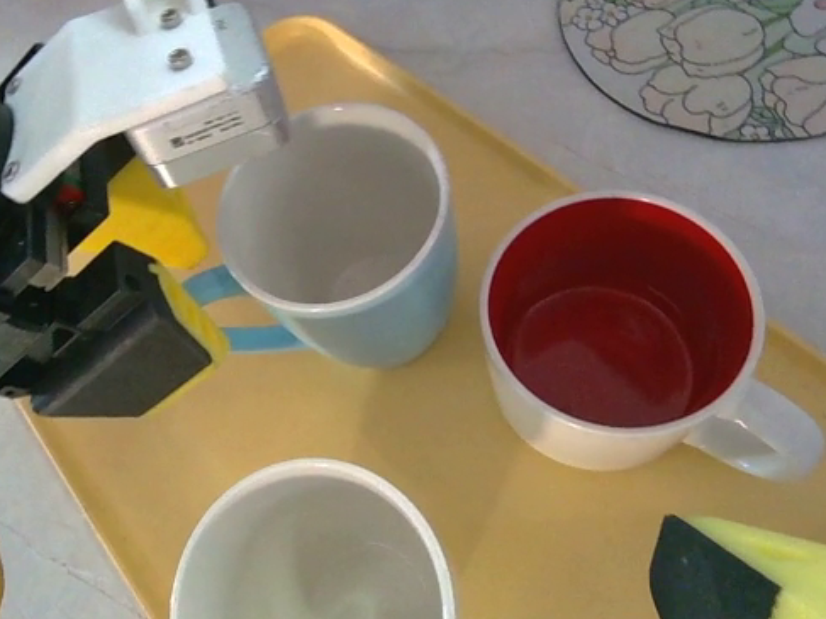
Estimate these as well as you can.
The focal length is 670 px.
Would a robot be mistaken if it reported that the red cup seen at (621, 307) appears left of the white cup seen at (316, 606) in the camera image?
Yes.
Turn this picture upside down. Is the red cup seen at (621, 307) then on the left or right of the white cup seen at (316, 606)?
Left.
